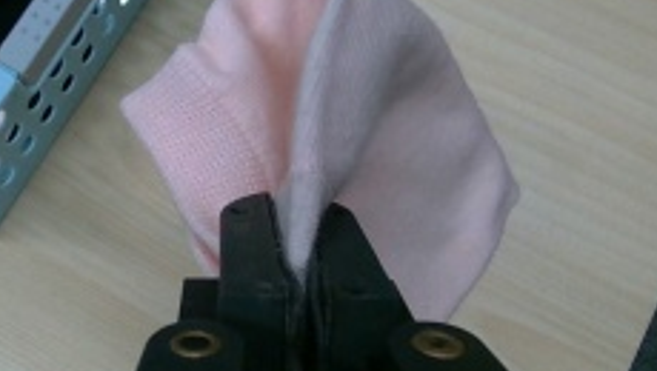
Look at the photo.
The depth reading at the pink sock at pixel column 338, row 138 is 110 mm.
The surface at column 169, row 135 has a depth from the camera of 136 mm.
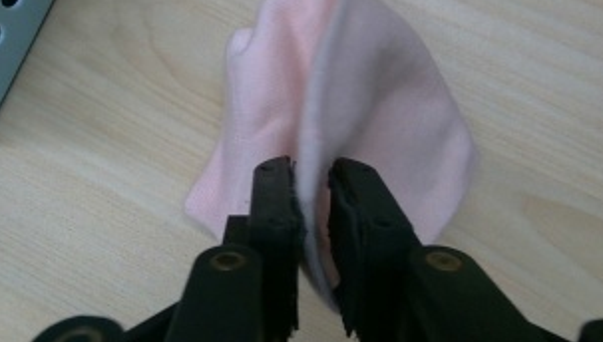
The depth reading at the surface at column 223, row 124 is 156 mm.
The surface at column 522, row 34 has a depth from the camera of 161 mm.
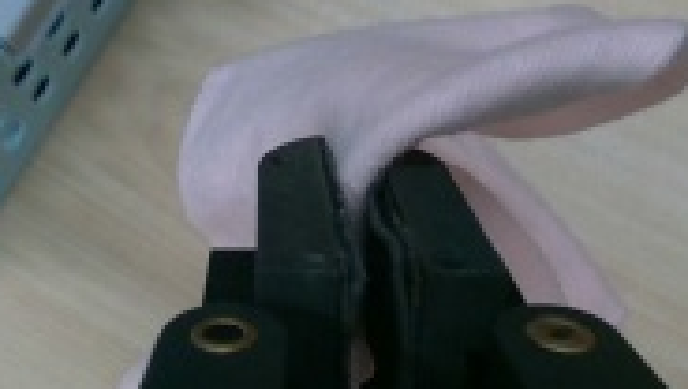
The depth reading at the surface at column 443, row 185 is 97 mm.
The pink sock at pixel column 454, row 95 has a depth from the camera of 109 mm.
